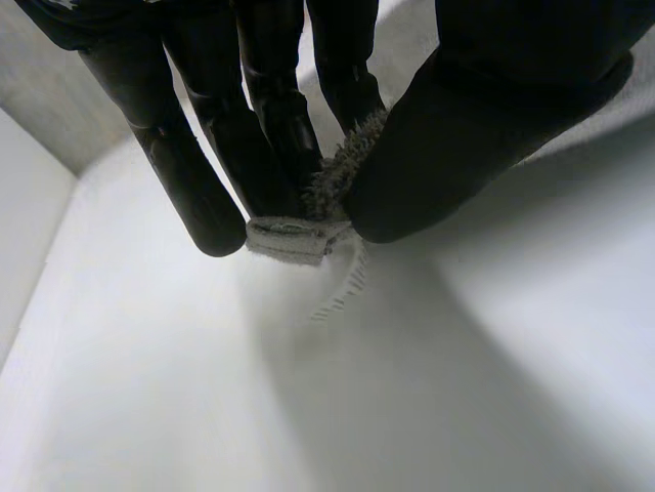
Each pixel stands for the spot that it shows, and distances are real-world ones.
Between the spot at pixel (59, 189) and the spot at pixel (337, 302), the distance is 54.8 cm.
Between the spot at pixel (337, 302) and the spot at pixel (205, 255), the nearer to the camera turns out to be the spot at pixel (337, 302).
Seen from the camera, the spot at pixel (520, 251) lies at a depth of 17.7 cm.
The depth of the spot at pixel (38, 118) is 60.2 cm.
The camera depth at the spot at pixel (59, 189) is 57.2 cm.
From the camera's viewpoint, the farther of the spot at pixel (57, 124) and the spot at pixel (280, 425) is the spot at pixel (57, 124).
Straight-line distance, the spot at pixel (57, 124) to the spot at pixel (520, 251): 69.2 cm.
